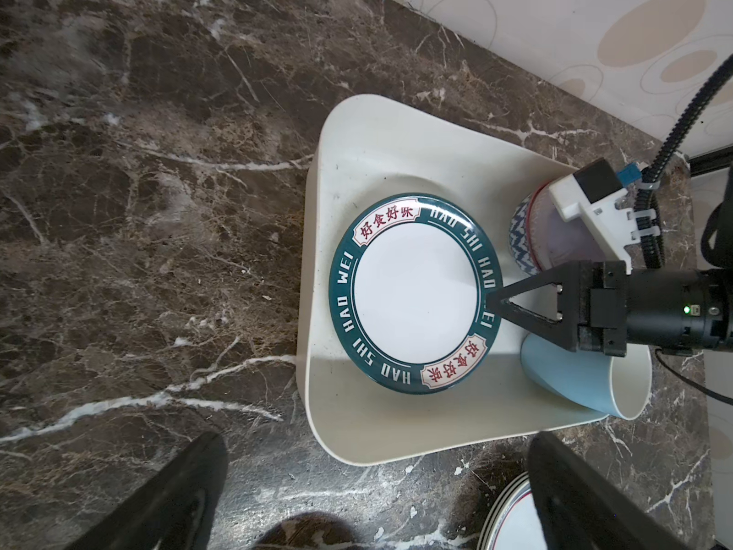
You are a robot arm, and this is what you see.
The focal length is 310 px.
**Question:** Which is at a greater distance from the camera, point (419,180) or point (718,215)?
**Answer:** Point (419,180).

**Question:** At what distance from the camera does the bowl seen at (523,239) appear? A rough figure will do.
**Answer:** Roughly 13 inches.

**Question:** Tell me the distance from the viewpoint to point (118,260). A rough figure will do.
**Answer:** Roughly 9 inches.

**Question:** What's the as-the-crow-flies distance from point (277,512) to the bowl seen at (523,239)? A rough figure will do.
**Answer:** Roughly 13 inches.

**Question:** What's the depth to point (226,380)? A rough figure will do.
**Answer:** Roughly 10 inches.

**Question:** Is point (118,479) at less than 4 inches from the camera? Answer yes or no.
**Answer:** No.

